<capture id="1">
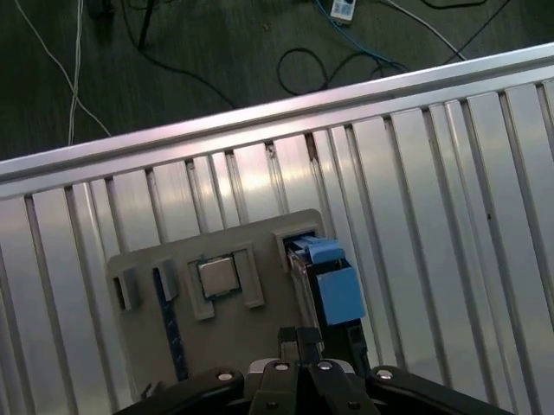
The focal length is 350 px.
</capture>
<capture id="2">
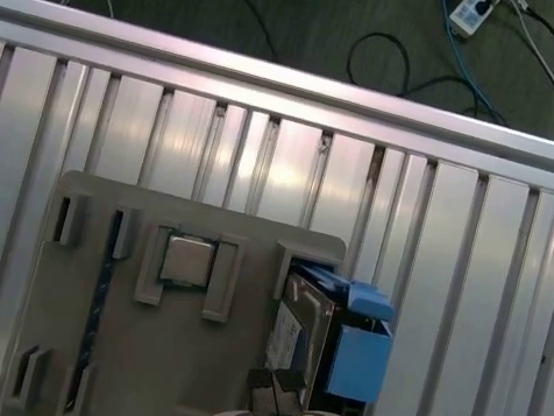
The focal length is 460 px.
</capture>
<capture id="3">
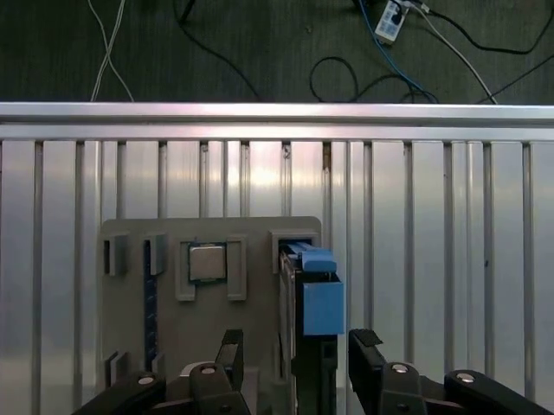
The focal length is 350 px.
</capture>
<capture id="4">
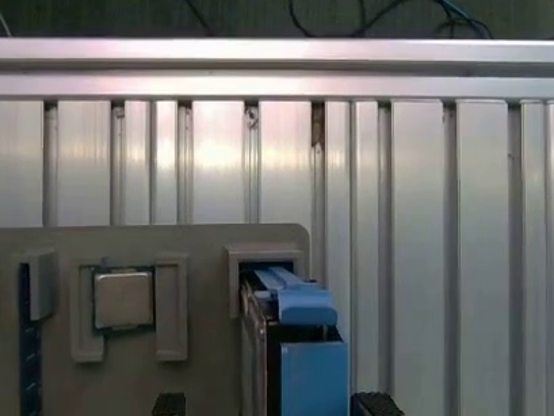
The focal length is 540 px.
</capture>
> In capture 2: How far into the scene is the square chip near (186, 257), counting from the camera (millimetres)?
311mm
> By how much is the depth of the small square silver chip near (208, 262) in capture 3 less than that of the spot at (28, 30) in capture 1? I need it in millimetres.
866mm
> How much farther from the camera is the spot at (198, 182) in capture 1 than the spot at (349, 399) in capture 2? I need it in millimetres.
157mm
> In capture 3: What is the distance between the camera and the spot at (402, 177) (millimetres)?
337mm
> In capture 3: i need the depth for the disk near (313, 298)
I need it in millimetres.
172mm
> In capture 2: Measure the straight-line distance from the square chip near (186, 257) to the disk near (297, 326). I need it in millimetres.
111mm
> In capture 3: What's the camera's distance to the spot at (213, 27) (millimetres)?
1179mm
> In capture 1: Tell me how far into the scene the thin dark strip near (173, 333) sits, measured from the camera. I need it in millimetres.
306mm
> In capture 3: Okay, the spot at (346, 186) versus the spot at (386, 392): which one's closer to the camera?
the spot at (386, 392)
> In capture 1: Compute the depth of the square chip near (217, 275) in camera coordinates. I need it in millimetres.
314mm
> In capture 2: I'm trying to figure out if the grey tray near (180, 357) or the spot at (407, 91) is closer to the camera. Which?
the grey tray near (180, 357)
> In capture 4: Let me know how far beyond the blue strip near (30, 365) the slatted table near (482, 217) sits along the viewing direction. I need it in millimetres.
52mm
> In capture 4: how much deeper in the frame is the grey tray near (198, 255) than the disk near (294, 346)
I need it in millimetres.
146mm
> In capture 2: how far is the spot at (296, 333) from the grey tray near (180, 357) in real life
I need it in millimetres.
125mm
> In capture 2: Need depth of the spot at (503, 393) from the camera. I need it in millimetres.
348mm
